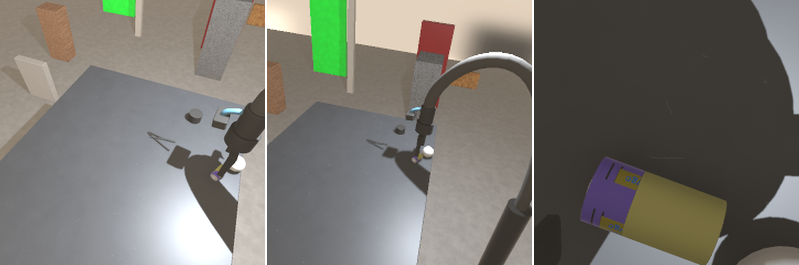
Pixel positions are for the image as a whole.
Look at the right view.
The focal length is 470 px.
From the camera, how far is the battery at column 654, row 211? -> ~6.6 in
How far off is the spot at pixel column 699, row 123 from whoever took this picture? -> ~7.3 in
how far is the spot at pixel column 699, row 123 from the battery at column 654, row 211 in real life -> ~1.6 in
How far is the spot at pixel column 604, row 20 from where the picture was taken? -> ~7.2 in
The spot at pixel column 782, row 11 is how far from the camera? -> ~6.9 in
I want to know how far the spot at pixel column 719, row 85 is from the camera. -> ~7.2 in
